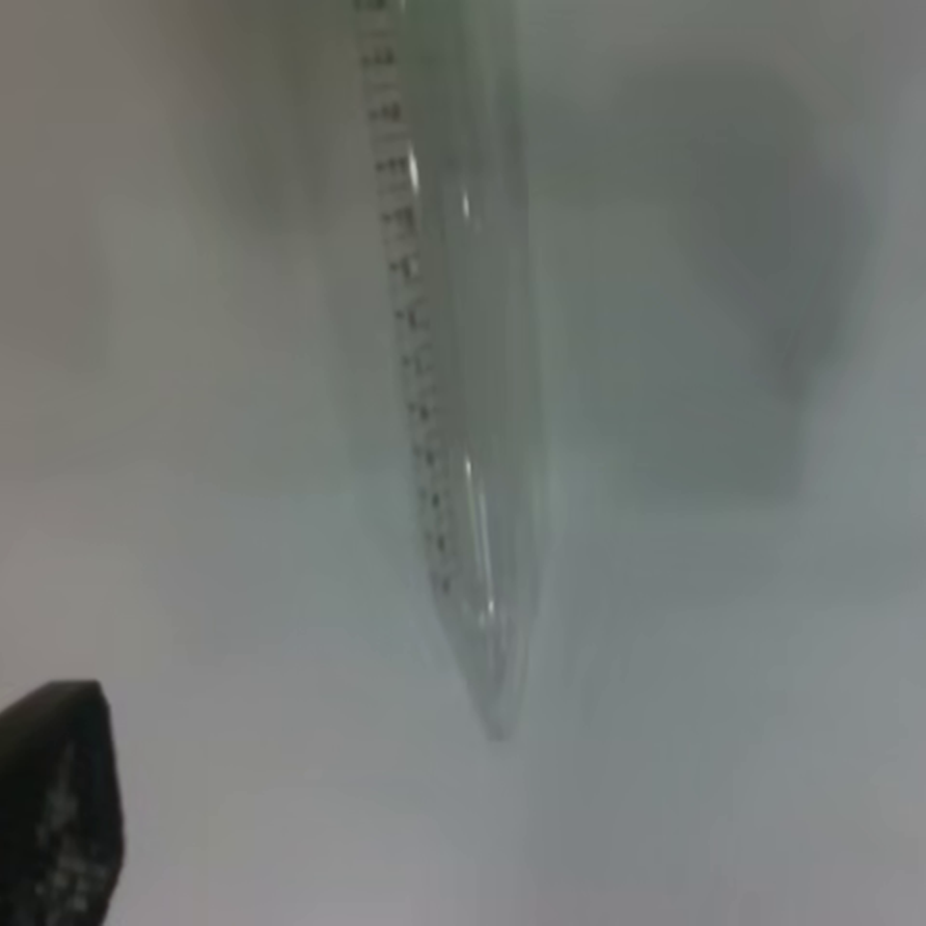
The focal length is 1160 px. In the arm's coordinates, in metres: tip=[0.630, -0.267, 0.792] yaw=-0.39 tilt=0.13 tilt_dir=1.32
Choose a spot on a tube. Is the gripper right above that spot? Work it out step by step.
Tube: pixel (460, 386)
Spot straight below the gripper: (561, 579)
Gap right in the picture ≈ -0.015 m
Gap up in the picture ≈ 0.029 m
Picture right, in the arm's axes = (cos(yaw), sin(yaw)) = (cos(-0.39), sin(-0.39)) = (0.925, -0.380)
Picture up, in the arm's axes = (-sin(yaw), cos(yaw)) = (0.380, 0.925)
Move = gap right × picture right + gap up × picture up = -0.015 × (0.925, -0.380) + 0.029 × (0.380, 0.925) = (-0.003, 0.033) m
Goal = tip + move = (0.630, -0.267) + (-0.003, 0.033) = (0.627, -0.234) m
Length of the move = √((-0.003)² + 0.033²) = 0.033 m
Lined up (within 0.02 m)? 0.033 ≥ 0.02, so no
